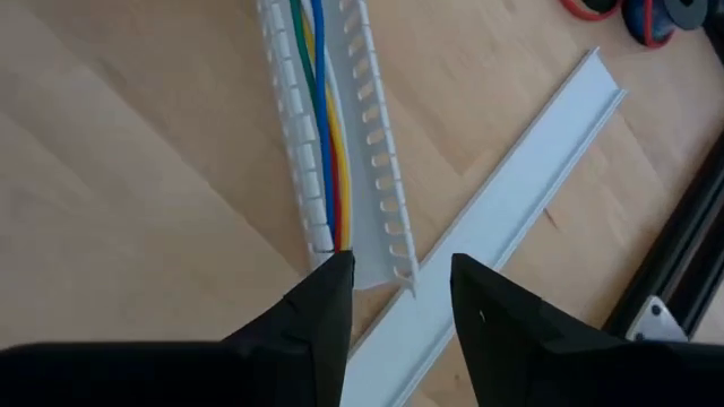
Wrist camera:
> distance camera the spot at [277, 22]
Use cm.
About 21.9 cm.
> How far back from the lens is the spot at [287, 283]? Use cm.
About 22.7 cm.
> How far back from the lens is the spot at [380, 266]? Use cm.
About 24.8 cm.
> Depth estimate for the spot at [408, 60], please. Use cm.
About 26.3 cm.
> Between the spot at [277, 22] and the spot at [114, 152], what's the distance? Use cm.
About 11.9 cm.
